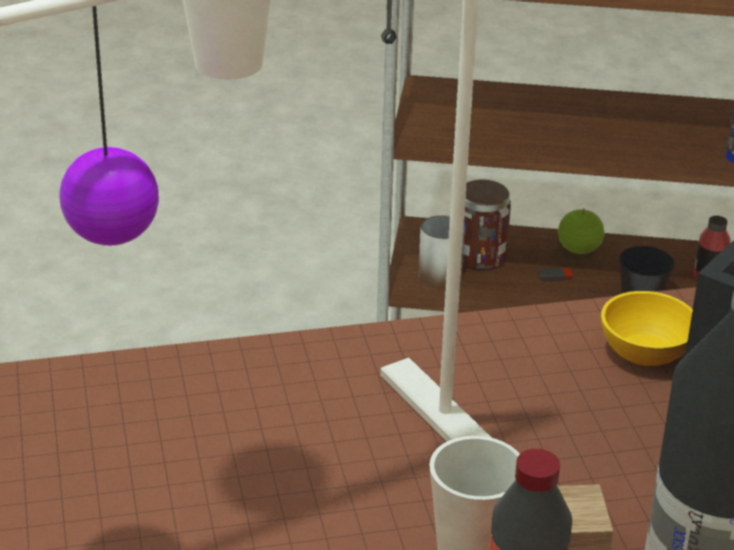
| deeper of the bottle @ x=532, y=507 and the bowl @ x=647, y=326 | the bowl |
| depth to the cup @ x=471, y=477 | 1.25 m |
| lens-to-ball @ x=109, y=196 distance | 1.06 m |
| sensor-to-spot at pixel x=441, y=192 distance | 3.40 m |
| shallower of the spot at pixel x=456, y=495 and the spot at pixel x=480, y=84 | the spot at pixel x=456, y=495 |
